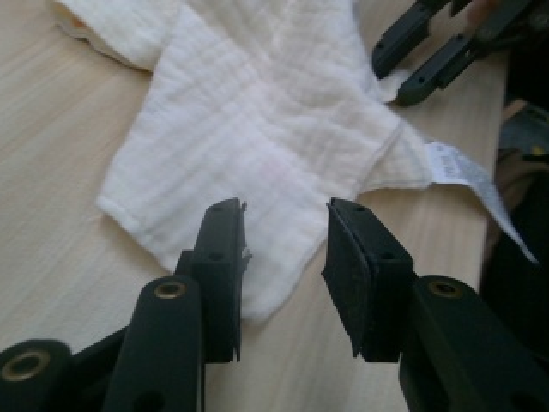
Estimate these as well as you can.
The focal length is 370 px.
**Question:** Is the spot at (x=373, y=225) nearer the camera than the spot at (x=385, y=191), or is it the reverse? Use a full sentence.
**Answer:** The spot at (x=373, y=225) and the spot at (x=385, y=191) differ in depth, and the closer of them is the spot at (x=373, y=225).

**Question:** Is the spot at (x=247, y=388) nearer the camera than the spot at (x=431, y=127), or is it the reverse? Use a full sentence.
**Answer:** The spot at (x=247, y=388) and the spot at (x=431, y=127) differ in depth, and the closer of them is the spot at (x=247, y=388).

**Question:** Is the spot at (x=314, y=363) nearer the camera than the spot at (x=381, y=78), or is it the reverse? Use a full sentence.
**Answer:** The spot at (x=314, y=363) and the spot at (x=381, y=78) differ in depth, and the closer of them is the spot at (x=314, y=363).

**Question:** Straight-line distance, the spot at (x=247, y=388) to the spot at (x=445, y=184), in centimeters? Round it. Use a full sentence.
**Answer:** As the crow flies, the spot at (x=247, y=388) to the spot at (x=445, y=184) is 14 cm.

